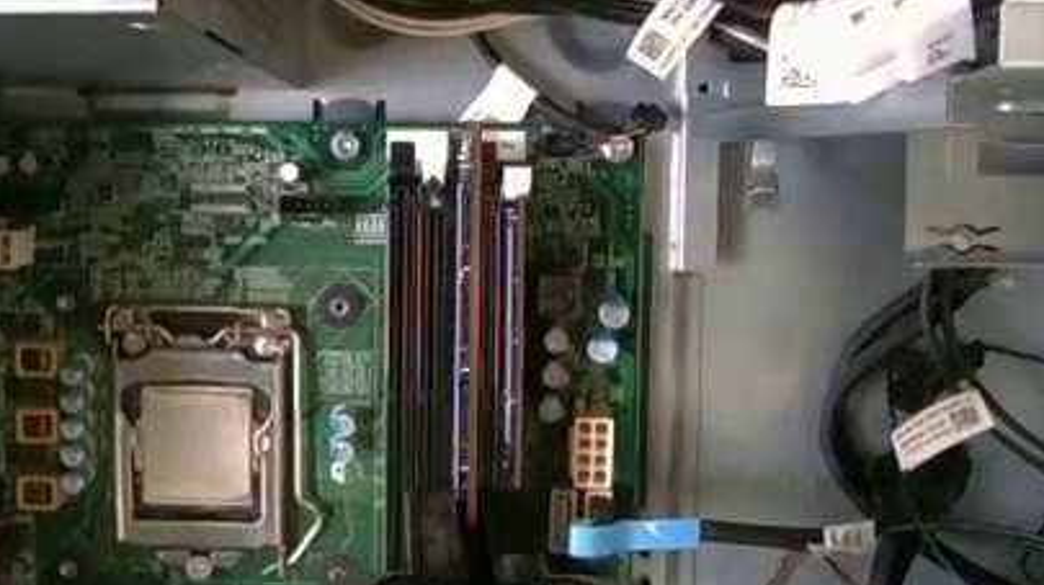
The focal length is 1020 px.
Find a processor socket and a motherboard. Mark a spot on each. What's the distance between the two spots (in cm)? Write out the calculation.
Processor socket: at (207, 382), depth ~ 27.4 cm
Motherboard: at (125, 372), depth ~ 27.4 cm
Offset across the image ~ 2.2 cm
Depth offset = 27.4 - 27.4 = 0.0 cm
Straight-line distance = sqrt(offset across the image**2 + depth offset**2) = sqrt(2.2**2 + 0.0**2) = 2.2 cm
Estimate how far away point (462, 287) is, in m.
0.276
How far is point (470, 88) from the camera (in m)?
0.279
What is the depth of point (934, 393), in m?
0.265
